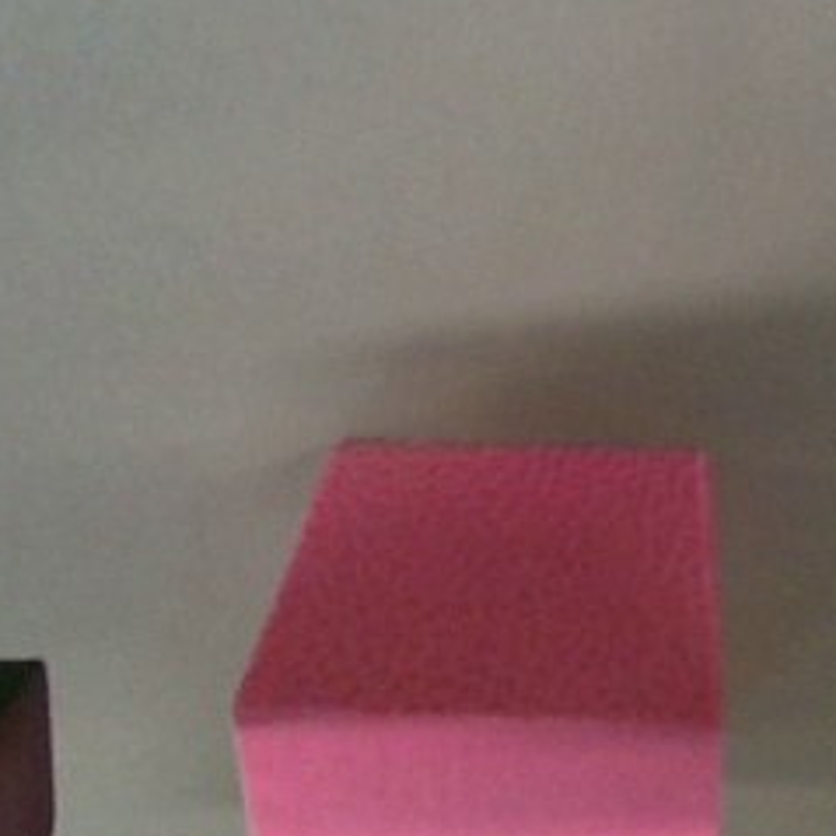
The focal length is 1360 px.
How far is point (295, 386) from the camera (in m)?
0.216
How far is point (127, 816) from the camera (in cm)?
25.3
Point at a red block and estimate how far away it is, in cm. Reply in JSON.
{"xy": [484, 746], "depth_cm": 16.5}
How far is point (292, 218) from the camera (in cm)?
20.5
